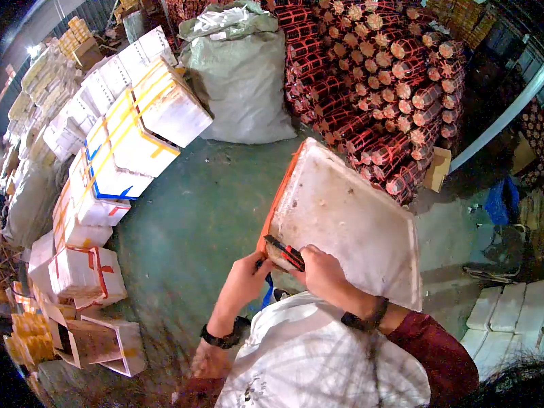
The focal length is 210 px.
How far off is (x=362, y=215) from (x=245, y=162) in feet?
4.52

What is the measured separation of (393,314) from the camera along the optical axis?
0.32m

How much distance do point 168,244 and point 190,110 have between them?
1119mm

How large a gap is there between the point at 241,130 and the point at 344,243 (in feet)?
4.57

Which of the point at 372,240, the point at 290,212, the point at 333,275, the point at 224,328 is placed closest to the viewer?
the point at 224,328

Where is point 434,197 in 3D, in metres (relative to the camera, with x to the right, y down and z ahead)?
(1.602, -0.054, 1.604)

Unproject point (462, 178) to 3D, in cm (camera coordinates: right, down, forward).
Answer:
(196.2, -26.0, 147.2)

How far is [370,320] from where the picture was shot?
33.1 centimetres

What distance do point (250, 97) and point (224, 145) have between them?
635mm

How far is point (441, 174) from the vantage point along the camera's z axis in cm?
151.7

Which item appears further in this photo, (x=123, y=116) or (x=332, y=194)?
(x=123, y=116)

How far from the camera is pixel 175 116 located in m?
1.13

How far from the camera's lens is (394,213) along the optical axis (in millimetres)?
716

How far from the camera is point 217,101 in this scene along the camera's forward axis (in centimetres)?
134.4

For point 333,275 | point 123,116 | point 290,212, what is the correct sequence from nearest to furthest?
point 333,275 → point 290,212 → point 123,116

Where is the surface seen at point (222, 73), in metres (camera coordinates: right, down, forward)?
(-0.333, -0.823, 1.120)

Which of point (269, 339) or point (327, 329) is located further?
point (269, 339)

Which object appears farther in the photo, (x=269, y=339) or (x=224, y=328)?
(x=269, y=339)

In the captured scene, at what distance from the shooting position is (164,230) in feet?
5.73

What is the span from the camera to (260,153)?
1870mm

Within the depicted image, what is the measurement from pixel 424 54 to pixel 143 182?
2.43 m

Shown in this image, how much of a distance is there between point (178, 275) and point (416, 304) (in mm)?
1691

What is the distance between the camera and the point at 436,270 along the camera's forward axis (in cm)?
158.5
